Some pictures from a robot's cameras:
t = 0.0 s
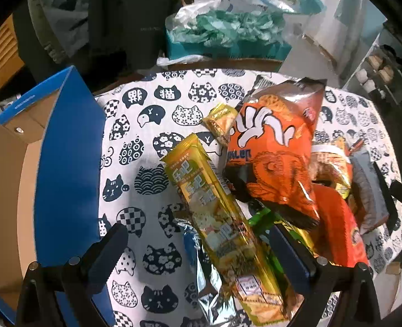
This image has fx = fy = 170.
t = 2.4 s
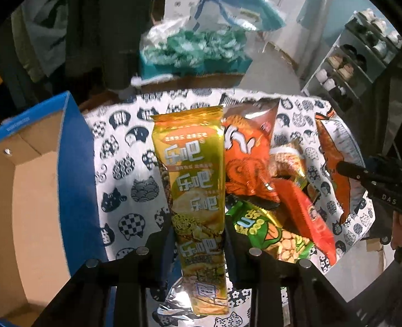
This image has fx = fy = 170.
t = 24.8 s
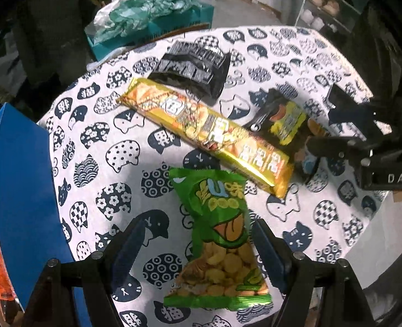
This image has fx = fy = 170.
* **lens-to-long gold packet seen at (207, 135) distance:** 16.6 cm
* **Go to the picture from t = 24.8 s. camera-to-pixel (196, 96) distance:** 21.6 cm
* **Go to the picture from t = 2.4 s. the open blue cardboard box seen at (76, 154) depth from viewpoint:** 16.5 cm
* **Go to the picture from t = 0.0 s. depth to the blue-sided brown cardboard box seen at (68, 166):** 12.8 cm
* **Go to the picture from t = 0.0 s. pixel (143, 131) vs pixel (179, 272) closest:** Pixel (179, 272)
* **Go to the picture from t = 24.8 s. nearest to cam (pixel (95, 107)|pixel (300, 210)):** Pixel (300, 210)
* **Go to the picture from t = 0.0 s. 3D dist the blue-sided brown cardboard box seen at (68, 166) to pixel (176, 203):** 12.1 cm
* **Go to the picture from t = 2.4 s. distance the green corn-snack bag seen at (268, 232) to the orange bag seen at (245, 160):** 8.8 cm
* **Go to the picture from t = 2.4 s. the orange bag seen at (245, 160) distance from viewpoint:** 18.0 cm
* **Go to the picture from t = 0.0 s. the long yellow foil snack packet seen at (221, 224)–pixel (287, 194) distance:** 5.8 cm
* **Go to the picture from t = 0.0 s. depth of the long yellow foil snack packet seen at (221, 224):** 13.1 cm
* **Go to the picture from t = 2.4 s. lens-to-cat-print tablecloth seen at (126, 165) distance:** 23.2 cm
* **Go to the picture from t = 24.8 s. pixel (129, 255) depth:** 7.9 cm
